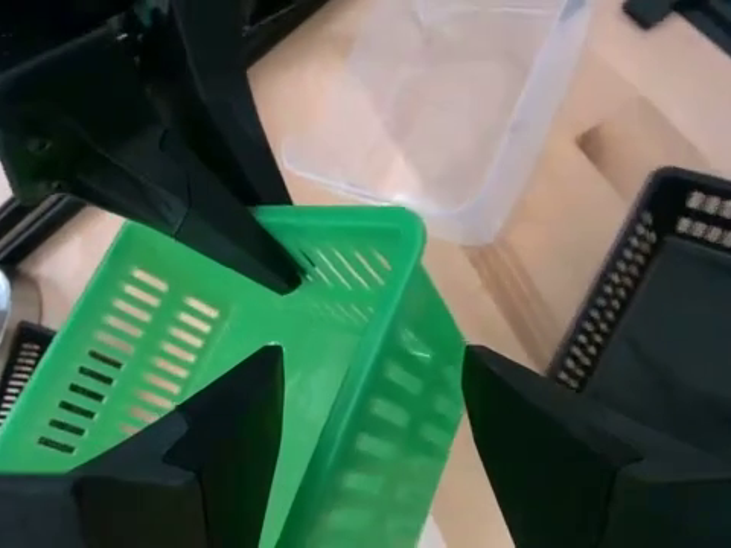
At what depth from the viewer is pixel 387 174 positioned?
1.210ft

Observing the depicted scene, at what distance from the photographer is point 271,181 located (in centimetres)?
14.0

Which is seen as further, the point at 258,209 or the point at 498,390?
the point at 258,209

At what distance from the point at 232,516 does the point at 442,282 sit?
10.73 inches

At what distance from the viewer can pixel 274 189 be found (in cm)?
14.1

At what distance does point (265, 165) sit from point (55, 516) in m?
0.116

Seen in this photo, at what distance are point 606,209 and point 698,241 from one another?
0.049 meters

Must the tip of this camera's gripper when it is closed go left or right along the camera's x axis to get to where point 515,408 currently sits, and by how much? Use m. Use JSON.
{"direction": "right", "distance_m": 0.022}

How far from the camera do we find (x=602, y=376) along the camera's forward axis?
275 millimetres

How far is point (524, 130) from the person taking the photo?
32.5 centimetres

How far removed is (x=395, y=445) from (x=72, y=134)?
10.4 centimetres

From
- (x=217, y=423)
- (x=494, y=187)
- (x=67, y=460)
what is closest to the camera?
(x=217, y=423)

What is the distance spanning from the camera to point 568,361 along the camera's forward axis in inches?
9.77

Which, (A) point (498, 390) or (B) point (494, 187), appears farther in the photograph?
(B) point (494, 187)

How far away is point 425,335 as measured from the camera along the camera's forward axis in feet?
0.344

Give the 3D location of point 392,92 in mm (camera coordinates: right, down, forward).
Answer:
(20, -142, 388)

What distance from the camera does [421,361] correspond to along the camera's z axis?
10.5cm

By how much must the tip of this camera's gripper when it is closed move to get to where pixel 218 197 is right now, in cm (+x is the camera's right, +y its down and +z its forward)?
(-4.3, -4.1, 2.1)

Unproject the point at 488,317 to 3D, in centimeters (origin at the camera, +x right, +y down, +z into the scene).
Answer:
(7.5, 2.7, 31.0)

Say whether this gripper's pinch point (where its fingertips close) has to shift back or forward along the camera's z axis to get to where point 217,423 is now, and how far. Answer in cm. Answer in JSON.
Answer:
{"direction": "back", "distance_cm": 4.3}

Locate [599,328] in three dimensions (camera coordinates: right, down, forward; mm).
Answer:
(121, 28, 263)

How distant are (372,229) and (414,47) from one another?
333 mm

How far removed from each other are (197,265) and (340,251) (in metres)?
0.093

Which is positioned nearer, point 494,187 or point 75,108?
point 75,108

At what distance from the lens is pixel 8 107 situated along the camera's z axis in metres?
0.099

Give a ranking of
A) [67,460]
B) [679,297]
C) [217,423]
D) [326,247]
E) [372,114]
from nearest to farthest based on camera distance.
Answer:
[217,423] → [326,247] → [67,460] → [679,297] → [372,114]

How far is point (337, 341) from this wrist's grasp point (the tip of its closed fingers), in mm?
52
